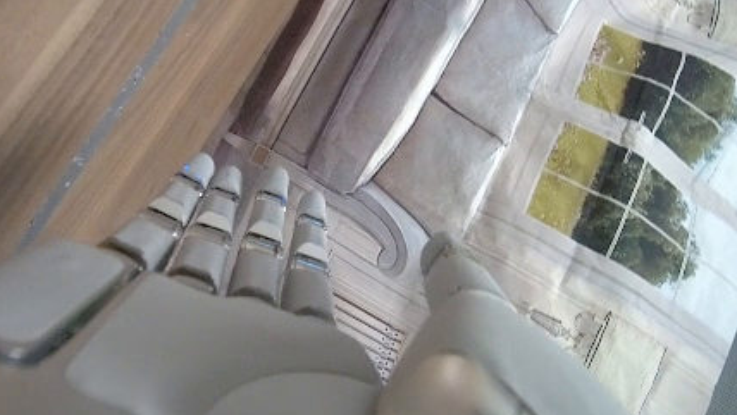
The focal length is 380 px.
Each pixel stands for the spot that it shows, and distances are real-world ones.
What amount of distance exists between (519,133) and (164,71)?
0.54m

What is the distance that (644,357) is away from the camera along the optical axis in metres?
0.63

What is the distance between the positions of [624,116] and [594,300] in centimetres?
26.4

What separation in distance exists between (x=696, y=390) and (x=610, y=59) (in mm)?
485

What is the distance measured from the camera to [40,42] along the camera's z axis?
0.14 meters

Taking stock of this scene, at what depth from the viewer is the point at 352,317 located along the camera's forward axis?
1.787 ft

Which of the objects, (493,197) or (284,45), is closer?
(284,45)

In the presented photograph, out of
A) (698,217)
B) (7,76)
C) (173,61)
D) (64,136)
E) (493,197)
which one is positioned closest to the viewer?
(7,76)

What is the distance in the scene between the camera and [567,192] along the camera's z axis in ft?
2.09

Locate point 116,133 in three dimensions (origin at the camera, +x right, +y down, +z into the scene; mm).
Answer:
(-180, -49, 246)

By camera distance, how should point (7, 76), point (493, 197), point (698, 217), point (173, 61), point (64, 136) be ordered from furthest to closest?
point (698, 217) > point (493, 197) > point (173, 61) > point (64, 136) > point (7, 76)

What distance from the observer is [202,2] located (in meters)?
0.27

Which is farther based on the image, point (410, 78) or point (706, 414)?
point (706, 414)

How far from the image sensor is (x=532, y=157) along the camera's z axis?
641mm

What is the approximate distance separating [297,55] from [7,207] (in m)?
0.43

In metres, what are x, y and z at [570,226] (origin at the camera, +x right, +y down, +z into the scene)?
(0.291, 0.027, 0.628)

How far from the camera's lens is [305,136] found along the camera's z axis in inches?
20.71

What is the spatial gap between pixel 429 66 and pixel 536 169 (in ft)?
0.72

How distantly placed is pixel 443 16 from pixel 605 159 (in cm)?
31.5

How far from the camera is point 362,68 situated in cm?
55.2

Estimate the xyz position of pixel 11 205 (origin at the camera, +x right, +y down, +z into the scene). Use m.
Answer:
(-0.192, -0.001, 0.176)

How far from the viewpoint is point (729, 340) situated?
2.304ft

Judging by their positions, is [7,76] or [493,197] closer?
[7,76]
